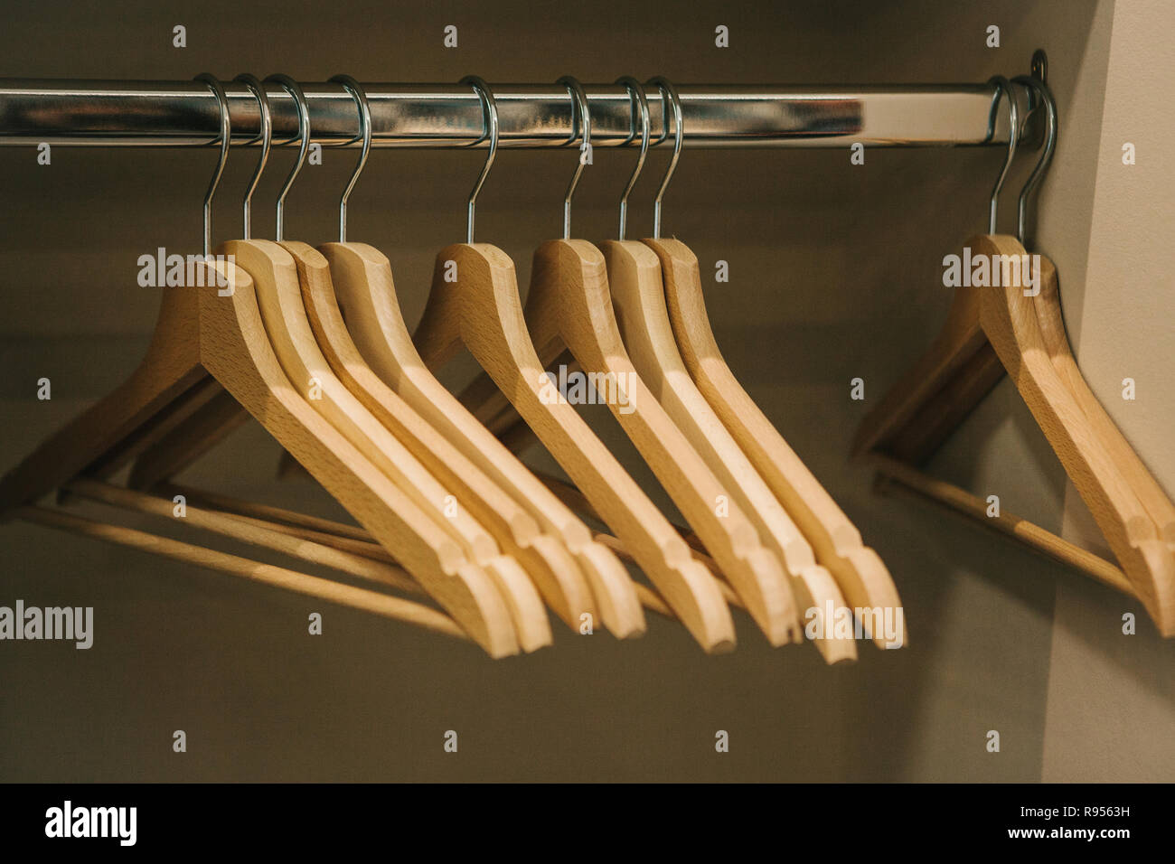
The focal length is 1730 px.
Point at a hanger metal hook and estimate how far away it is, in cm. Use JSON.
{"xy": [223, 154], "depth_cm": 74.3}
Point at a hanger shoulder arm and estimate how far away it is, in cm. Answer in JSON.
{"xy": [341, 462], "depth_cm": 66.1}
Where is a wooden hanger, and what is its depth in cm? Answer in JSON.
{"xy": [696, 408], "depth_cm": 70.9}
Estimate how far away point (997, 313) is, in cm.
78.0
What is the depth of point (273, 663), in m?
1.001
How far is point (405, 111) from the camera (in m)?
0.763
